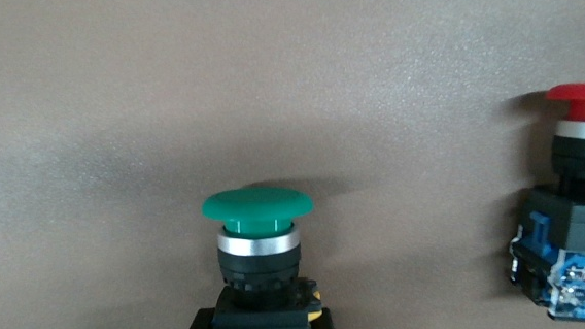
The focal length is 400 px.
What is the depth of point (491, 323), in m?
0.161
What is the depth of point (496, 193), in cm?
15.3
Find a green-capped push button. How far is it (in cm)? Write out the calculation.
Position in the image: (251, 212)
Opposite edges: (205, 216), (311, 209)
Span in the image = √((311 - 205)² + (216 - 209)²) = 106 px
Real span ≈ 3.5 cm
Distance = focal length · real span / span in the image = 400 · 3.5 / 106 = 13.2 cm
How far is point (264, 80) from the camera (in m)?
0.151
